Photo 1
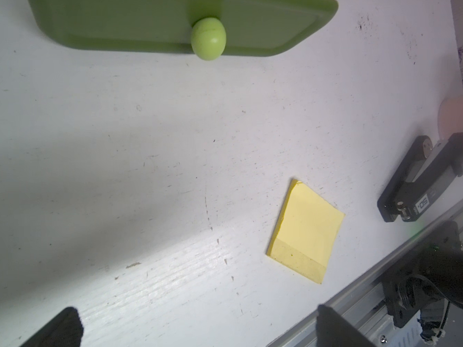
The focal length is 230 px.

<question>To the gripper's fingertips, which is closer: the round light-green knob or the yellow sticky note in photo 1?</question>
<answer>the round light-green knob</answer>
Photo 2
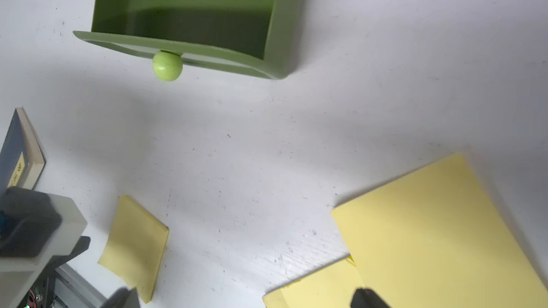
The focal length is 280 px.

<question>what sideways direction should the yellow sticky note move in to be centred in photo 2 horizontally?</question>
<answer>left</answer>
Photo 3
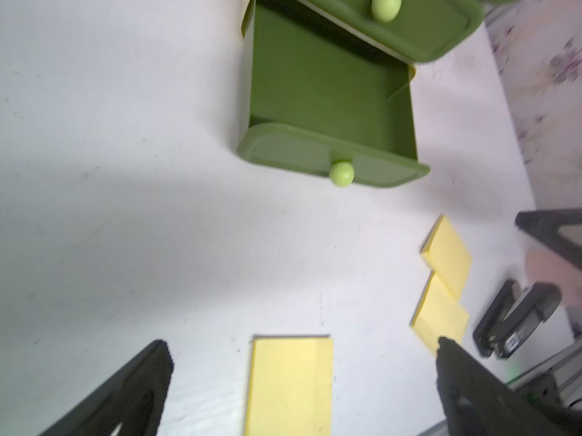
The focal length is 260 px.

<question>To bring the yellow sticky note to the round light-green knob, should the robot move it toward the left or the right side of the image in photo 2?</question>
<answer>left</answer>
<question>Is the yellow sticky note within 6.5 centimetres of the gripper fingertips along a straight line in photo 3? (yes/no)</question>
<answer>no</answer>
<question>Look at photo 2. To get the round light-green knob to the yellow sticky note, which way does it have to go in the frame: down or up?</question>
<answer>down</answer>
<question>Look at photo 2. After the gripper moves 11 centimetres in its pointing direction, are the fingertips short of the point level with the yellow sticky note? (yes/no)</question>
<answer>no</answer>
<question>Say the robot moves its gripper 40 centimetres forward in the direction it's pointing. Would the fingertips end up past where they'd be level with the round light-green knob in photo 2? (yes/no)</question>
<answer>yes</answer>
